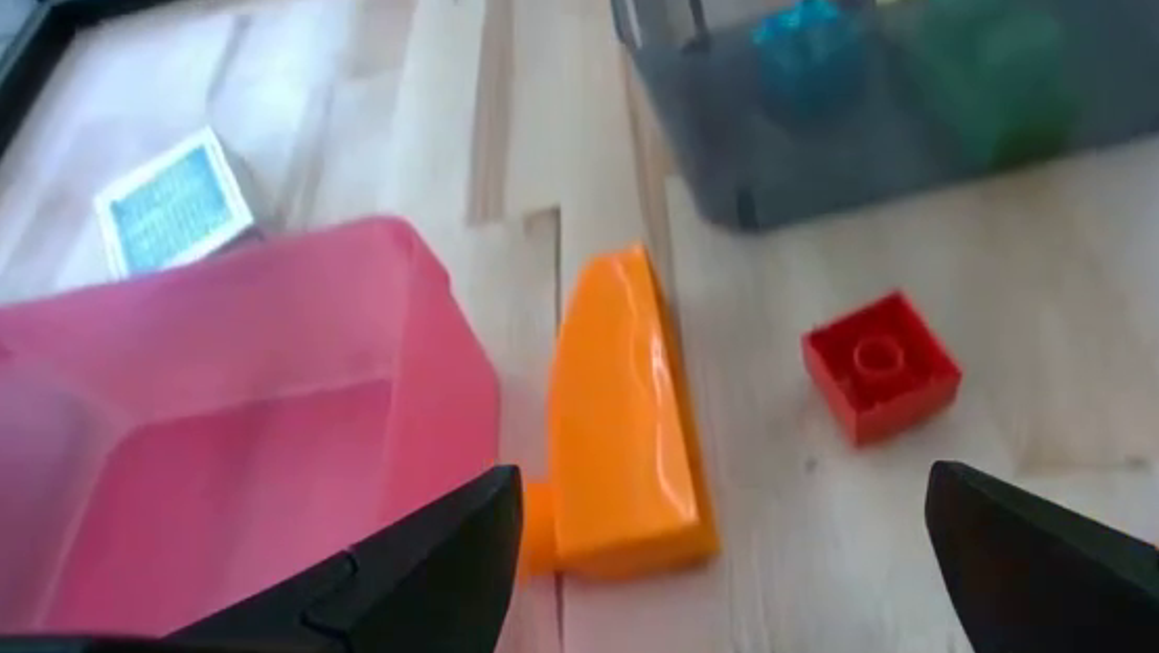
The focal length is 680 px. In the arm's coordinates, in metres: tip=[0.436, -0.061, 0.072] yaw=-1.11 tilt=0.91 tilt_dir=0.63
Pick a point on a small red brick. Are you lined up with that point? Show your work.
Small red brick: at (881, 367)
Spot straight below the gripper: (776, 604)
Gap right in the picture: about 0.036 m
Gap up in the picture: about 0.058 m
Picture right, in the arm's axes = (cos(yaw), sin(yaw)) = (cos(-1.11), sin(-1.11)) = (0.445, -0.896)
Picture up, in the arm's axes = (-sin(yaw), cos(yaw)) = (0.896, 0.445)
Move = gap right * picture right + gap up * picture up = 0.036 * (0.445, -0.896) + 0.058 * (0.896, 0.445) = (0.068, -0.006) m
Target = tip + move = (0.436, -0.061) + (0.068, -0.006) = (0.504, -0.067) m
Length of the move = sqrt(0.068^2 + (-0.006)^2) = 0.068 m
Lined up (within 0.02 m)? 0.068 >= 0.02, so no
